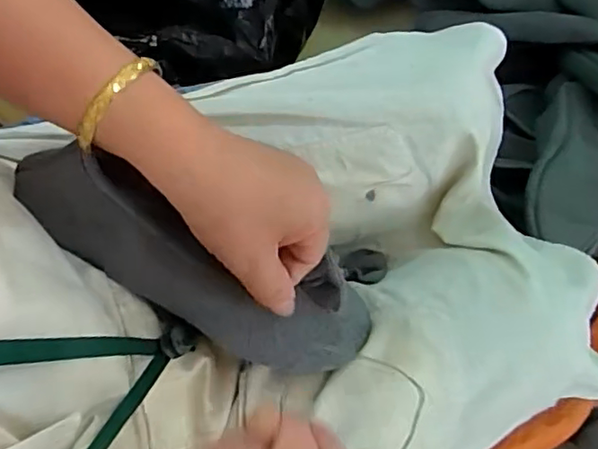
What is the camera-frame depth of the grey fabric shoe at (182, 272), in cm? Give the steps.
Edge pixels: (14, 197), (370, 329)
Real size parallel to the image plane: about 23.1 cm
Size in the image = sqrt((370 - 14)^2 + (329 - 197)^2) = 380 px
Focal length: about 580 px
Depth = focal length * real size / size in the image = 580 * 23.1 / 380 = 35.3 cm
